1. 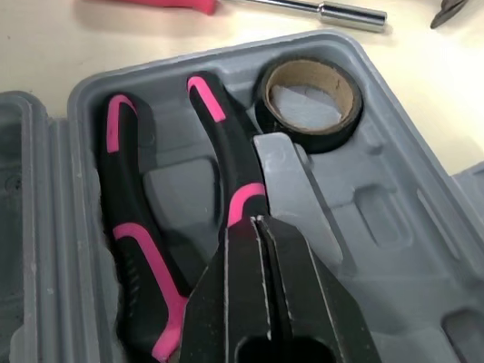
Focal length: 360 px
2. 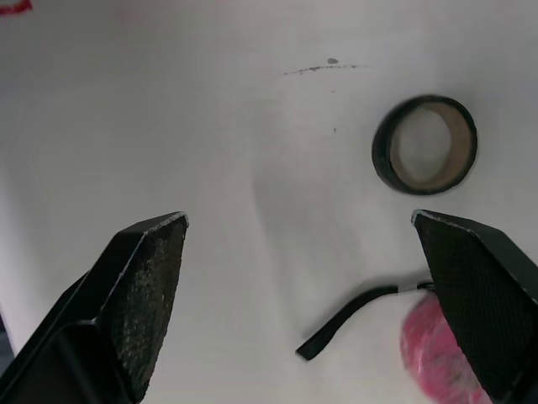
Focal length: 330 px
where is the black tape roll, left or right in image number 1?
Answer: Right.
